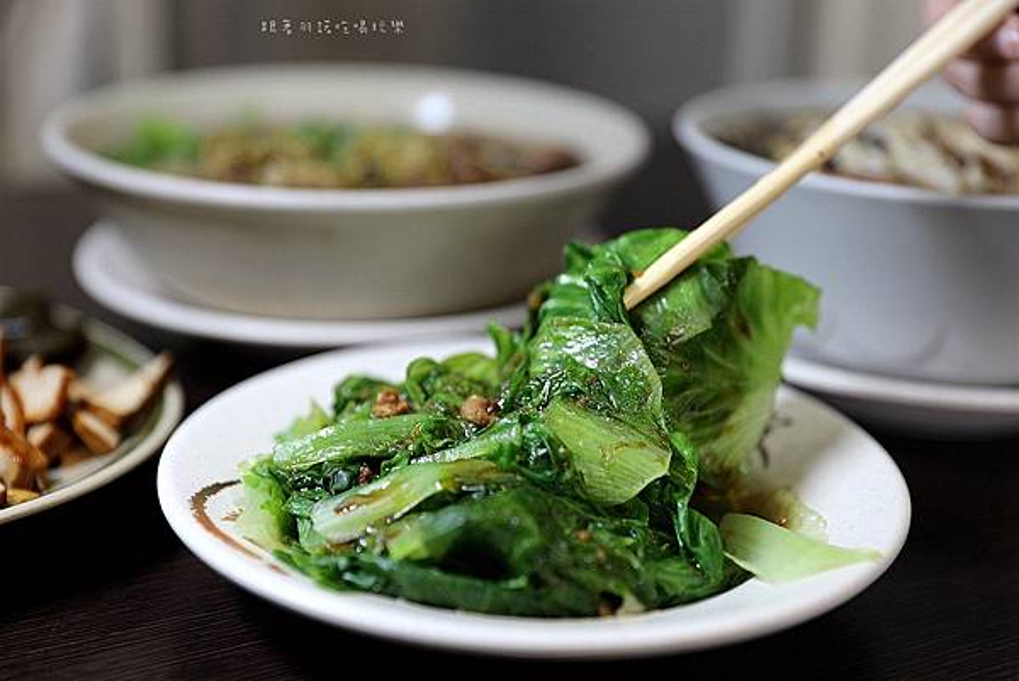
How far would I have to move to get from the cooked green vegetable located at (557, 454) to the white ceramic bowl located at (349, 223) in a straight line?
195 mm

From where this photo was taken, how far away is the white ceramic bowl located at (349, 223)?
659 mm

Please tell me the depth of the sliced dried tofu located at (131, 391) as seen from the camera.
605 mm

